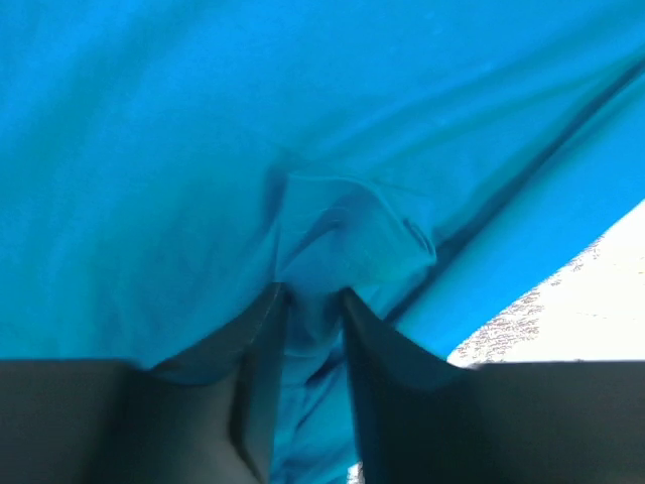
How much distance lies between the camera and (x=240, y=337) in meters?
0.092

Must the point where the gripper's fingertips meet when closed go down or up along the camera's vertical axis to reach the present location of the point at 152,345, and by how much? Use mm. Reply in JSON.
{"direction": "down", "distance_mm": 26}

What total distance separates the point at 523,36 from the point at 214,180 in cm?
13.3

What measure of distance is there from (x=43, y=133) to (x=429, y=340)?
0.548ft

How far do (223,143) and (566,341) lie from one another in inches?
7.84

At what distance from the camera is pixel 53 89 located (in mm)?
137

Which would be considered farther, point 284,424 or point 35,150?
point 284,424

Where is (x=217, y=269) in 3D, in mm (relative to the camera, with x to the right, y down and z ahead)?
(-41, 10, 165)

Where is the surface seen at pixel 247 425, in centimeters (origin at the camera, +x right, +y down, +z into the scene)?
(-1.2, 3.3, 7.3)

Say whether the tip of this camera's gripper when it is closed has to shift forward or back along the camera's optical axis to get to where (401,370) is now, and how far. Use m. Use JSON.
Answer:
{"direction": "back", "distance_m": 0.078}

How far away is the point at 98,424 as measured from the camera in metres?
0.031

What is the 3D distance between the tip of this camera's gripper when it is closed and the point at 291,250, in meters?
0.019

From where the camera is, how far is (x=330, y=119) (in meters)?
0.152

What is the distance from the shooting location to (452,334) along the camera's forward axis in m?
0.165

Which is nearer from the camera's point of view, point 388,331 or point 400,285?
point 388,331

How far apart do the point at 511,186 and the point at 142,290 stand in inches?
6.24

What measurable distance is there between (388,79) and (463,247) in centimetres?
7.3

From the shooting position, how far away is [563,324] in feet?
0.668

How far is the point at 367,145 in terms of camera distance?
0.506 ft

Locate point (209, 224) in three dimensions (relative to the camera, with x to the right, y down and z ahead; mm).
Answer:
(-42, -9, 159)

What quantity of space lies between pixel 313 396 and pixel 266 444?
0.062 metres

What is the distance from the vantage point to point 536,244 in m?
0.160

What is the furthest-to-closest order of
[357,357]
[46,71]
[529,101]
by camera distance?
1. [529,101]
2. [46,71]
3. [357,357]

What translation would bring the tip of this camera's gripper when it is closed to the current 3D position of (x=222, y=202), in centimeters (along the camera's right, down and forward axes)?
(-3.5, -3.5, 0.7)

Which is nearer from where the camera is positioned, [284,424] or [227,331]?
[227,331]

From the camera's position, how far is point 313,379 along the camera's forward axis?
0.160 meters

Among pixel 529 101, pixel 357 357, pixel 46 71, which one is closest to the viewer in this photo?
pixel 357 357
